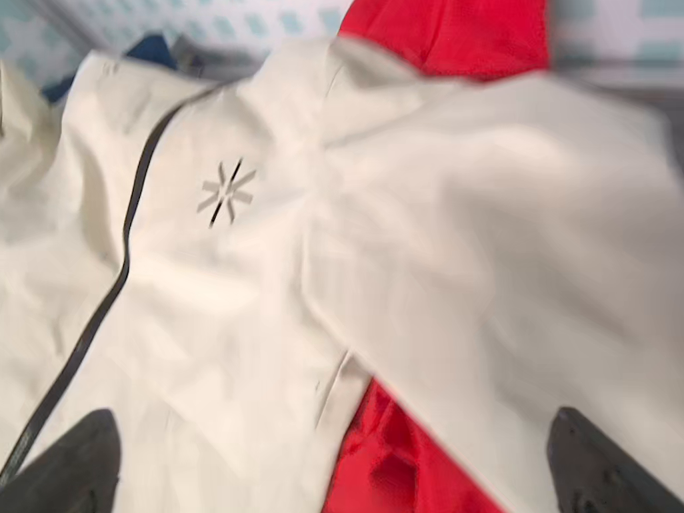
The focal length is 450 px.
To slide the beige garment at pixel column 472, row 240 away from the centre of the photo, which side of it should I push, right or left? Left.
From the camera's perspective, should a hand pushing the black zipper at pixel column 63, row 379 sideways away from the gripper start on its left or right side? Right.
